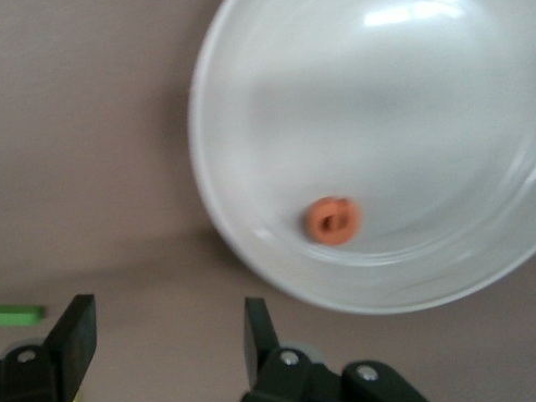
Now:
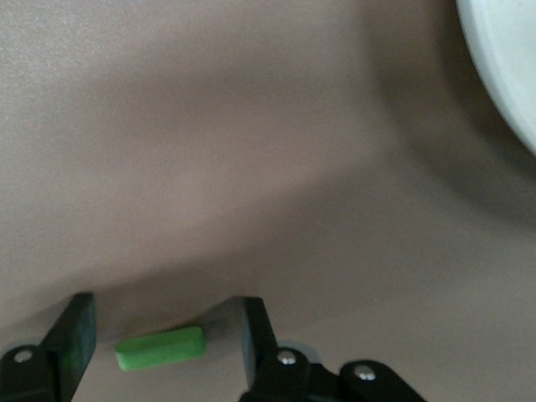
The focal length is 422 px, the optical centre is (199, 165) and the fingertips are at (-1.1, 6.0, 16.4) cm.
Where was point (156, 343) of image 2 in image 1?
[8, 311]
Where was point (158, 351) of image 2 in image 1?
[7, 316]
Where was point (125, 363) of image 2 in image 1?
out of view
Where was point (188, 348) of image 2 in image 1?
[27, 318]
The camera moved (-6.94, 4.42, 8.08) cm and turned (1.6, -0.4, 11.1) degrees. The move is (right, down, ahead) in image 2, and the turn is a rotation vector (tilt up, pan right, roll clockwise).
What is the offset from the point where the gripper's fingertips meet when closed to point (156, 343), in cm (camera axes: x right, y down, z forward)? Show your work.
Same point in image 1: (8, 311)
Lens distortion: small
Without the rotation = (8, 311) rotated by (-1.6, 0.4, -11.1) degrees = (42, 358)
Disparity in x = 42 − 156 = -114 px
Pixels from centre = 42 − 199 = -157 px
Depth = (focal length × move right − pixels from centre × move ahead) / disparity = (422 × (-6.94) − (-157) × 8.08) / (-114) = (-2928.68 − (-1268.56)) / (-114) = -1660.12 / (-114) = 14.6 cm
Right of the camera = (x − centre x) × depth / focal length = (156 − 199) × 14.6 / 422 = -1.5 cm
Down from the camera = (y − centre y) × depth / focal length = (343 − 165) × 14.6 / 422 = 6.2 cm
Offset = (right, down, depth) − fingertips = (-1.5, 6.2, 14.6) − (-1.1, 6.0, 16.4) = (-0.4, 0.2, -1.8) cm
Is that point where the fingertips would close? yes
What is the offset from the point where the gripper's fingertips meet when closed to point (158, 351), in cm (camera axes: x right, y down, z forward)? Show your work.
Same point in image 1: (7, 316)
Lens distortion: small
Without the rotation = (7, 316) rotated by (-1.6, 0.4, -11.1) degrees = (42, 363)
Disparity in x = 42 − 158 = -116 px
Pixels from centre = 42 − 199 = -157 px
Depth = (focal length × move right − pixels from centre × move ahead) / disparity = (422 × (-6.94) − (-157) × 8.08) / (-116) = (-2928.68 − (-1268.56)) / (-116) = -1660.12 / (-116) = 14.3 cm
Right of the camera = (x − centre x) × depth / focal length = (158 − 199) × 14.3 / 422 = -1.4 cm
Down from the camera = (y − centre y) × depth / focal length = (351 − 165) × 14.3 / 422 = 6.3 cm
Offset = (right, down, depth) − fingertips = (-1.4, 6.3, 14.3) − (-1.1, 6.0, 16.4) = (-0.3, 0.3, -2.1) cm
Is that point where the fingertips would close? yes
